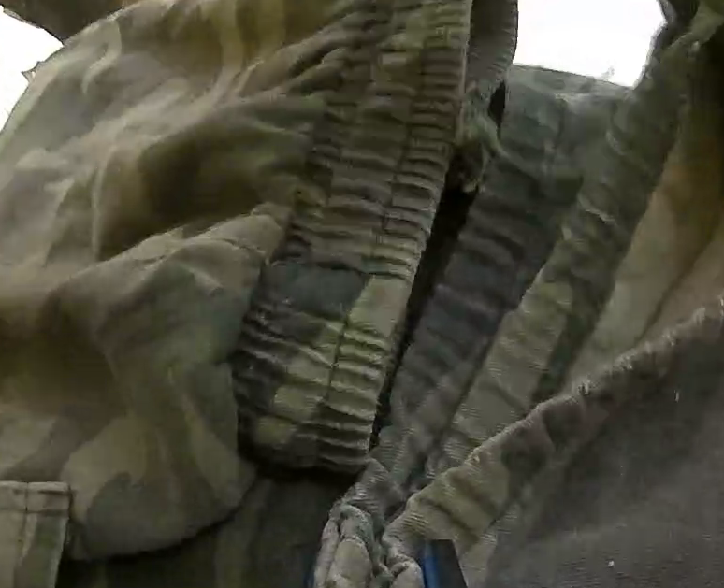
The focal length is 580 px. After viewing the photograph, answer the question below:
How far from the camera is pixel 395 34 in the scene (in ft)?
0.509

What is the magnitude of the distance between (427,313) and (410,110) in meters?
0.057

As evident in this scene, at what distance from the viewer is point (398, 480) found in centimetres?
12.5

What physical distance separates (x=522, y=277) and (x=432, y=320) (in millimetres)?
28

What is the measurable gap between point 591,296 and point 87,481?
0.136 metres

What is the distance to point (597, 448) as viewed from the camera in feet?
0.396

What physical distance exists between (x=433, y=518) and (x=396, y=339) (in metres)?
0.045

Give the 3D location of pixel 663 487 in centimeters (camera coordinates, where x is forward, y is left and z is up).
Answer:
(11.0, -6.8, -4.1)

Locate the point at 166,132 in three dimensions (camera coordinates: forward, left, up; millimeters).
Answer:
(152, 54, 48)

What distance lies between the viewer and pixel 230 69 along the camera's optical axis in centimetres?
17.0

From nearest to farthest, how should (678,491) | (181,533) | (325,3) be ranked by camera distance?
(678,491), (181,533), (325,3)

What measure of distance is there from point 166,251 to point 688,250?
13.7 cm

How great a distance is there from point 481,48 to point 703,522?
0.148 meters

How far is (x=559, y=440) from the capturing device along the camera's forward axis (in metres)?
0.121

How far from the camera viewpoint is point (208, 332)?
135mm

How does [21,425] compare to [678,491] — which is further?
[21,425]

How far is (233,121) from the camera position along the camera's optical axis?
0.497 ft

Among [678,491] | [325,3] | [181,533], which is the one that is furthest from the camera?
[325,3]

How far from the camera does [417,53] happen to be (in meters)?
0.153

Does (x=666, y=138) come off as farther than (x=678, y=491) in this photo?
Yes

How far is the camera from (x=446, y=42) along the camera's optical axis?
5.91 inches

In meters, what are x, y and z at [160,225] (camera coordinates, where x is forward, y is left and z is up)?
(0.146, 0.053, 0.020)

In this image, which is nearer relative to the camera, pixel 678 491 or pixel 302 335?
pixel 678 491
